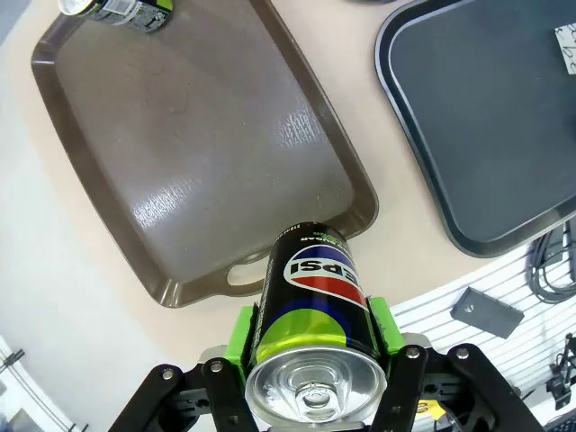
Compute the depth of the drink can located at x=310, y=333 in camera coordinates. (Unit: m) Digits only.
0.102
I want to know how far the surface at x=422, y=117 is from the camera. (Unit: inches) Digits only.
10.7
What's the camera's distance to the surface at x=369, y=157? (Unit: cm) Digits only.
29.1
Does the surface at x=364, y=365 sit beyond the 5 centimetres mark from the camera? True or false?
true
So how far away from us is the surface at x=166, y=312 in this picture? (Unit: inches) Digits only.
15.2
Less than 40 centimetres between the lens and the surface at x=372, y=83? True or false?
true
